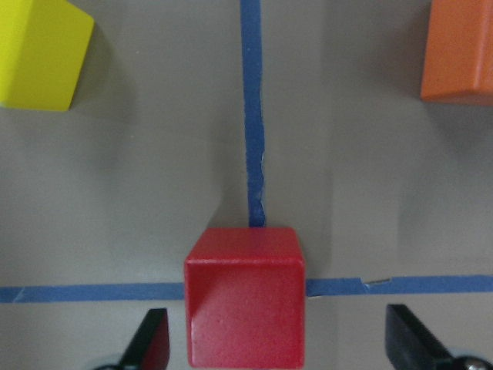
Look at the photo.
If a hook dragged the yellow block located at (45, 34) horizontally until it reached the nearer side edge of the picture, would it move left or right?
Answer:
left
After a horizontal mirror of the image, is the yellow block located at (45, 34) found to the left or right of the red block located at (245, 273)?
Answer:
right
